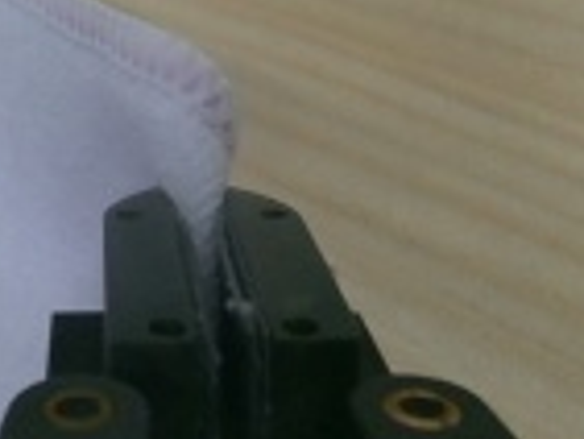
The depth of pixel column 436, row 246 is 13cm.
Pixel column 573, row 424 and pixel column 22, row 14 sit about 9cm from each other.
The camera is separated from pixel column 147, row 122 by 11cm.
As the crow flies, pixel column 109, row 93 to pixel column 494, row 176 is 5cm.
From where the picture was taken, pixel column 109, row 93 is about 12cm away.
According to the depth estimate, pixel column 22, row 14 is 13cm from the camera.
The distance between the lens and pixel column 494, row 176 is 13cm.
